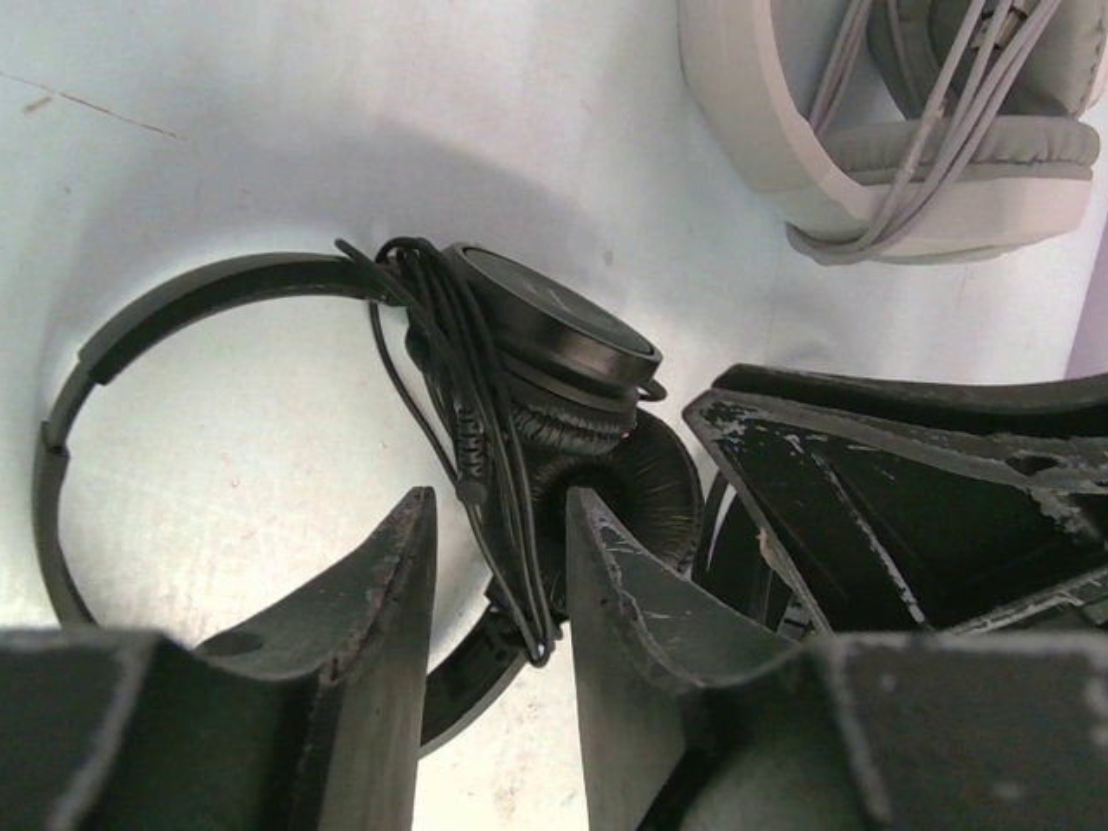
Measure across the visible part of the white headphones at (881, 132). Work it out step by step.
Physical size ~ 14.5 cm
Endpoints: (714, 132), (1095, 132)
Size in the image = 1095 - 714 = 381 px
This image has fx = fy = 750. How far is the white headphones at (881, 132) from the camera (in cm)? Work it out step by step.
Distance from the camera = focal length * physical size / size in the image = 750 * 14.5 / 381 = 28.5 cm
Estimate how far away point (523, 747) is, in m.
0.295
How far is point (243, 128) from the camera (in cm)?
18.8
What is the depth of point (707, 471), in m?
0.327
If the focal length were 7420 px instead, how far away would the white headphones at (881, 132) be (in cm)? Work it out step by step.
Distance from the camera = focal length * physical size / size in the image = 7420 * 14.5 / 381 = 282.4 cm
